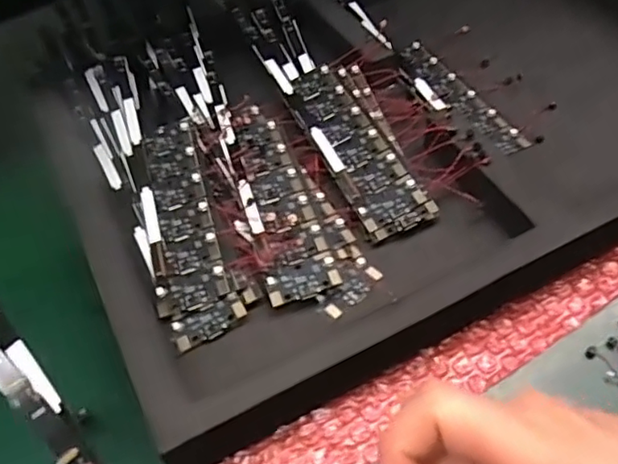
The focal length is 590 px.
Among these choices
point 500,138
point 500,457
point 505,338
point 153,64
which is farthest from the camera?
point 153,64

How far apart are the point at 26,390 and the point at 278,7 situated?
0.344m

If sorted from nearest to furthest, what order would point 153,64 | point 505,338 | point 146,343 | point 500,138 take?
point 146,343 < point 505,338 < point 500,138 < point 153,64

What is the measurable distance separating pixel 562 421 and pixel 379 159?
0.213 meters

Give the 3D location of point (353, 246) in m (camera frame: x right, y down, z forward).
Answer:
(0.024, 0.008, 0.319)

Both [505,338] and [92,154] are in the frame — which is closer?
[505,338]

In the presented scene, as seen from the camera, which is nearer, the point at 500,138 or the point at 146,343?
the point at 146,343

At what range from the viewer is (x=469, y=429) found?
5.84 inches

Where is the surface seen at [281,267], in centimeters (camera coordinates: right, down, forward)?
(-1.4, 1.8, 30.5)

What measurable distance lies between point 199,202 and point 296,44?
0.151 metres

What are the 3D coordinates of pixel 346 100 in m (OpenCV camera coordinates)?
(0.024, -0.083, 0.374)

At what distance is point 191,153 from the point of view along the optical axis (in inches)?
14.08

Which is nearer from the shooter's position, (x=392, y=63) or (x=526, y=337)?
(x=526, y=337)

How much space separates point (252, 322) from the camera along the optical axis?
29.9 cm

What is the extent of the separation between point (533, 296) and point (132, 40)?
1.045ft

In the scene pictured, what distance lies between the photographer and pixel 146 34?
42.8cm

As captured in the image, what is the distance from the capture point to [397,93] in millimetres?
410

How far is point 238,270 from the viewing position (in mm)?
308

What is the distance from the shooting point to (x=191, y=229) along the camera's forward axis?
1.065 ft

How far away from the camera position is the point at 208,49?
425 mm

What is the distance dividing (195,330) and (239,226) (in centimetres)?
6.1

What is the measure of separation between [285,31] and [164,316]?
0.227 meters

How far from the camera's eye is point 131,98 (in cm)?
38.2
